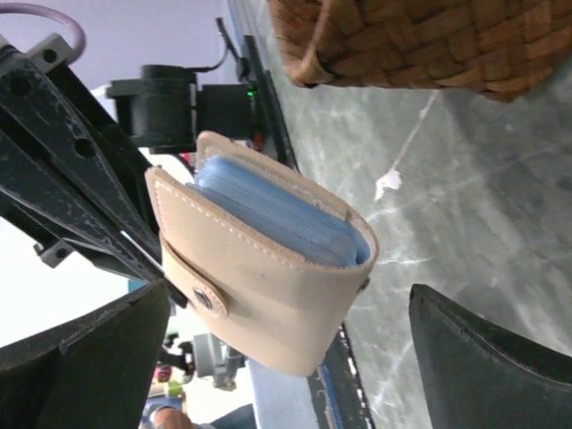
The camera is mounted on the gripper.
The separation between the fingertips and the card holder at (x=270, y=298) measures 0.7 cm.
